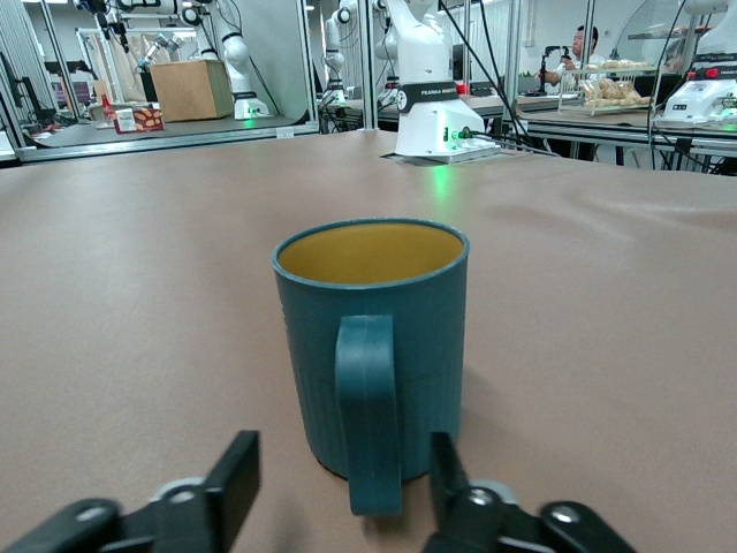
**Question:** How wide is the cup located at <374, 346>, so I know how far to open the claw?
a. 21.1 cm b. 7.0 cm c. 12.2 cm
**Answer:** b

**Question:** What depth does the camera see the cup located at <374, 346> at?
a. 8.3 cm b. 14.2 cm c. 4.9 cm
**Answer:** b

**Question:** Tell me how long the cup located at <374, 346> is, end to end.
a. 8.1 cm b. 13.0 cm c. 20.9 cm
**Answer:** b

